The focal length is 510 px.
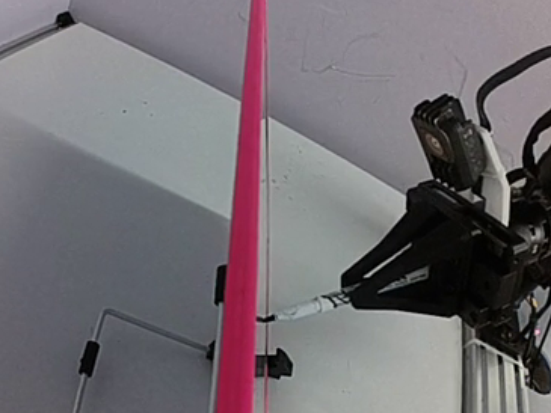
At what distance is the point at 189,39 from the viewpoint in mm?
820

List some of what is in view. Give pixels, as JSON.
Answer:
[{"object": "wire stand", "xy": [88, 359]}]

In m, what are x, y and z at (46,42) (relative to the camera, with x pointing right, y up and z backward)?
(-0.335, 0.249, -0.686)

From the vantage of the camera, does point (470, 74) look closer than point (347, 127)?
Yes

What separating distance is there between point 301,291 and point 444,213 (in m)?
0.24

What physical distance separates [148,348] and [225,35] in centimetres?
55.8

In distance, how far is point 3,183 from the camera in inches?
18.14

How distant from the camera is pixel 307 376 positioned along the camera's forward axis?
0.45 meters

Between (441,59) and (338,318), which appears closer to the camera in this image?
(338,318)

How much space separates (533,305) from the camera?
0.65 meters

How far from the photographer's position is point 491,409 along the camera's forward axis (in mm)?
518

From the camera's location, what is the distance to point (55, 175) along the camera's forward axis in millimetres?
498

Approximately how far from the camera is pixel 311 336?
0.49 metres

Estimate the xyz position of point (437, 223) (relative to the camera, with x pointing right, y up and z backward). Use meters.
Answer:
(0.108, -0.011, -0.332)

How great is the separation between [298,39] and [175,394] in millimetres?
571

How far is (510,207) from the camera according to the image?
34.1cm

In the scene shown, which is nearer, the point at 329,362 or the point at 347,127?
the point at 329,362

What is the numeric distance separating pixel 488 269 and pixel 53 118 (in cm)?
49.6
